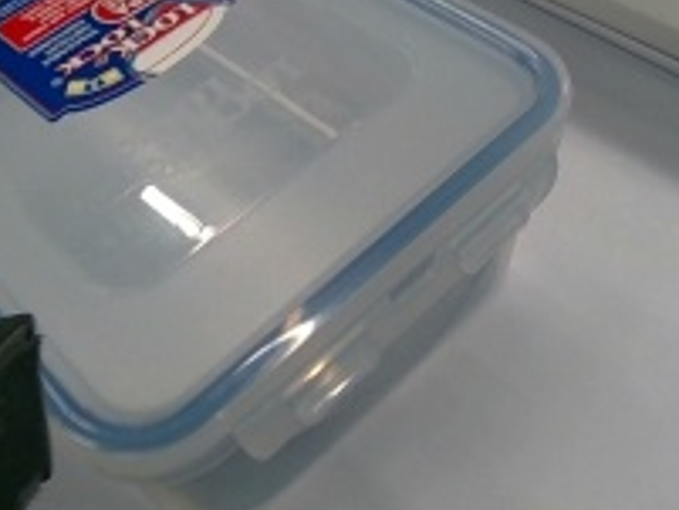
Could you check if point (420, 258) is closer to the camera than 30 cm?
yes
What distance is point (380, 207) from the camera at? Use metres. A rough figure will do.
Approximately 0.14 m.
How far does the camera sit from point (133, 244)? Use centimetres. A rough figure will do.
Estimated at 13 cm.
